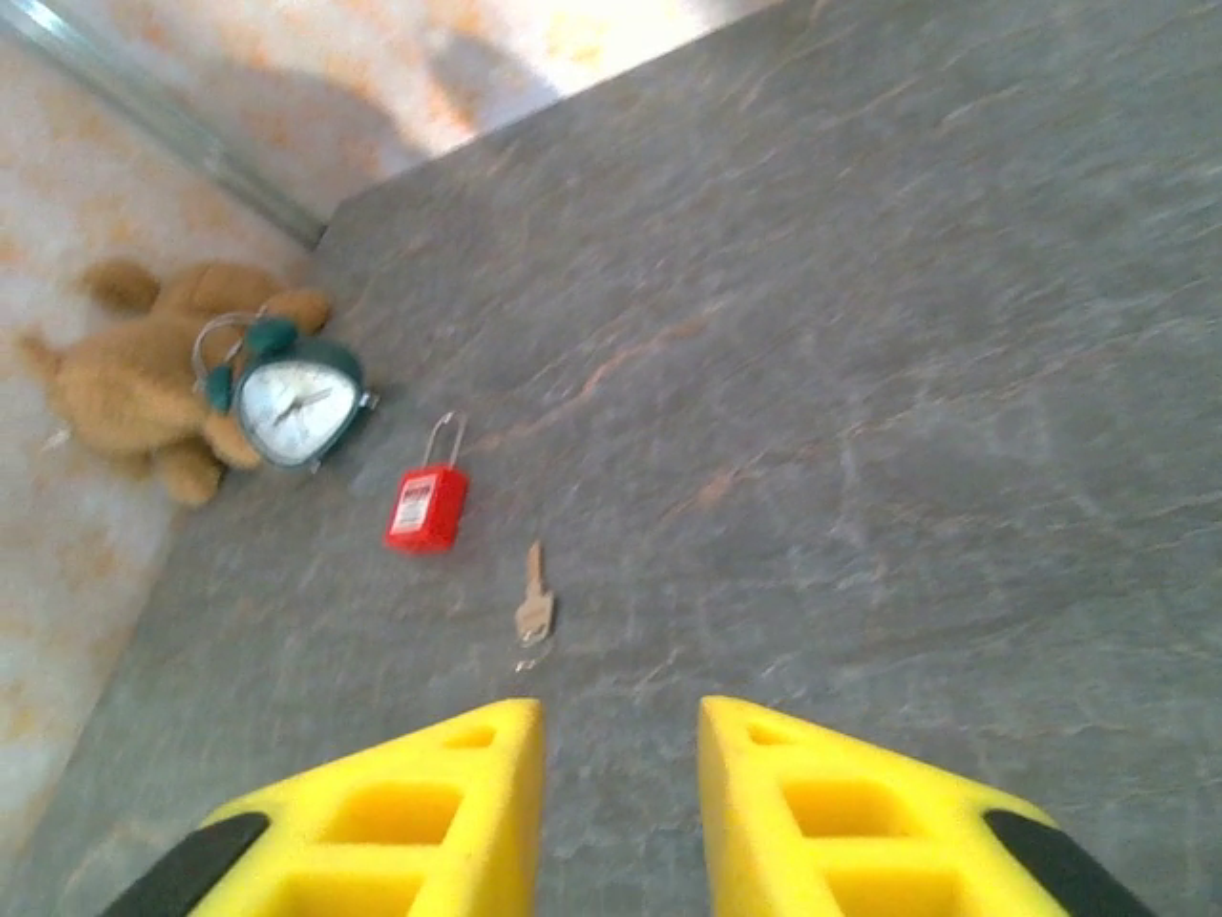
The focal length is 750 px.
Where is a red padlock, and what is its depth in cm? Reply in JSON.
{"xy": [430, 501], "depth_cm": 41.7}
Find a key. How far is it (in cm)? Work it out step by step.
Pixel: (531, 619)
Edges: (534, 541), (534, 642)
Span in the image = 642 − 541 = 101 px
Physical span ≈ 5.2 cm
Depth = focal length × physical span ÷ span in the image = 750 × 5.2 ÷ 101 = 38.6 cm
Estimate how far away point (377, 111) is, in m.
0.662
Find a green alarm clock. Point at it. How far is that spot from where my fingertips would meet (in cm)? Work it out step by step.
Where the fingertips would meet: pixel (621, 733), depth ≈ 9.3 cm
Green alarm clock: pixel (294, 396), depth ≈ 51.5 cm
Ahead = object depth − fingertip depth = 51.5 − 9.3 = 42.2 cm
Right of the fingertips ≈ -22.5 cm
Down from the fingertips ≈ -7.4 cm
Straight-line distance = √(ahead² + right² + down²) = √(42.2² + (-22.5)² + (-7.4)²) = 48.4 cm
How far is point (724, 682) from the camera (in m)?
0.287
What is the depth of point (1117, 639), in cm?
21.9
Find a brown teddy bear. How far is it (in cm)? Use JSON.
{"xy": [121, 386], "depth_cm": 55.4}
